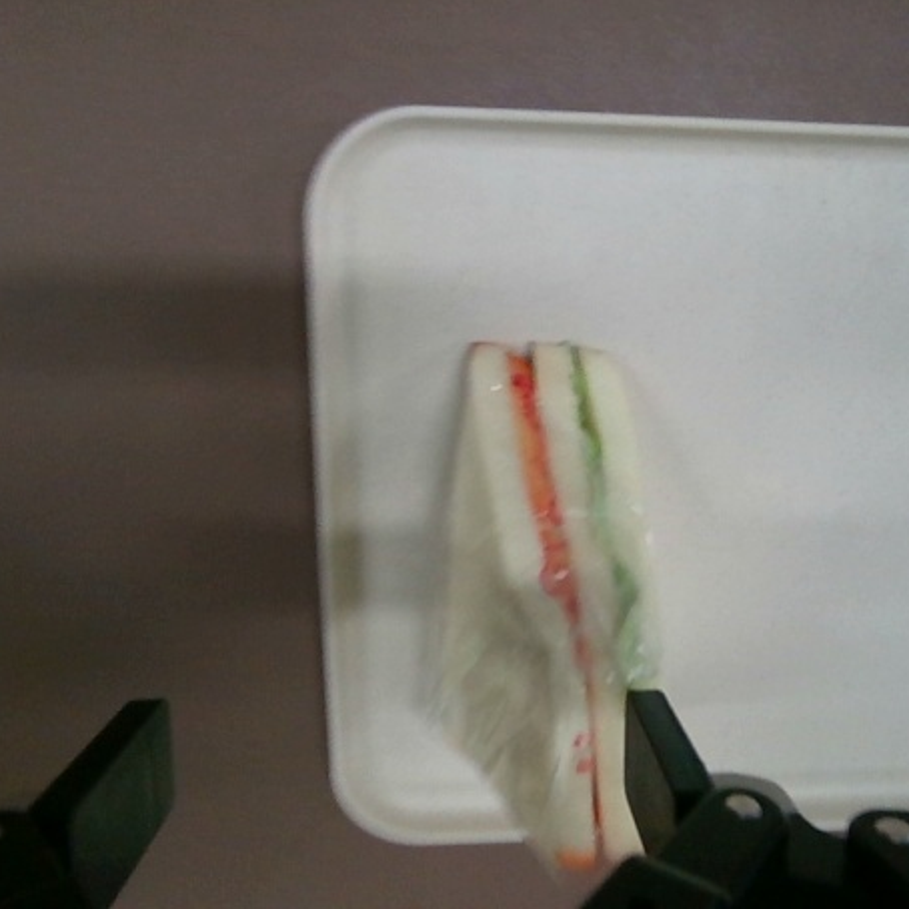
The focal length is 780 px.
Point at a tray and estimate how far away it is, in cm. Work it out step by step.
Pixel: (877, 329)
Endpoints: (726, 123), (726, 769)
Span in pixels = 769 - 123 = 646 px
Real span ≈ 24.8 cm
Depth = focal length · real span / span in pixels = 780 · 24.8 / 646 = 29.9 cm
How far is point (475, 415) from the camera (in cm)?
25.5
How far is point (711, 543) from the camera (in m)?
0.290
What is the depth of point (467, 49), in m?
0.241
